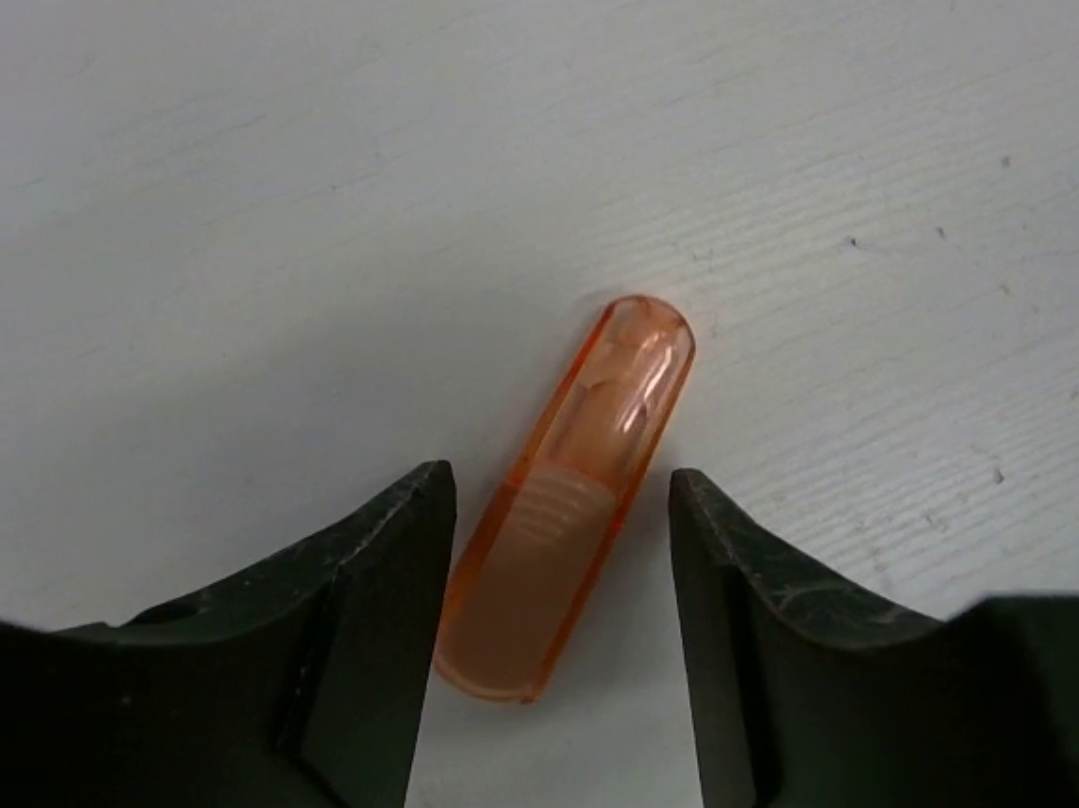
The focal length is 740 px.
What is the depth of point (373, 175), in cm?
14.6
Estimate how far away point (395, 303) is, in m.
0.15
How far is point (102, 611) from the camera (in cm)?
14.9
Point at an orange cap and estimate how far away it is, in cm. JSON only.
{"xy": [523, 577], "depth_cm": 14.3}
